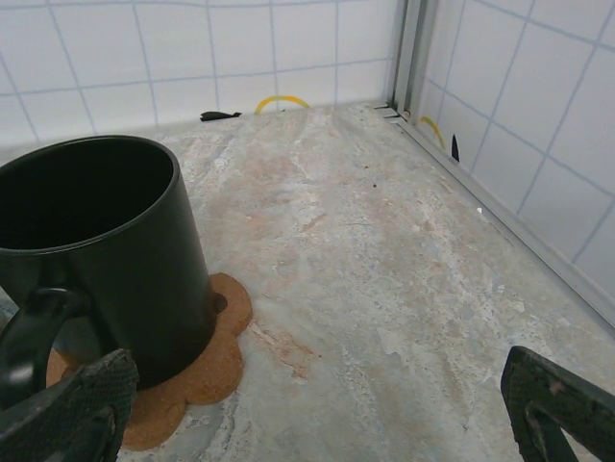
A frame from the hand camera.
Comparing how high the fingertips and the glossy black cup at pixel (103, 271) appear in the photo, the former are lower.
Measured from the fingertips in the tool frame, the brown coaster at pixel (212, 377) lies 53 mm to the left, 77 mm down and 68 mm forward.
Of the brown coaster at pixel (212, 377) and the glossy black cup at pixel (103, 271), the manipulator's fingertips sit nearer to the glossy black cup.
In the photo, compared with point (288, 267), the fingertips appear lower.
